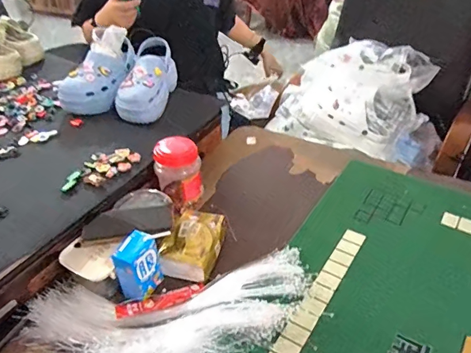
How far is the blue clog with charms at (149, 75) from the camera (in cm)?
102.1
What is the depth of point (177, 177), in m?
0.823
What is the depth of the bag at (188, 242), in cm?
76.1
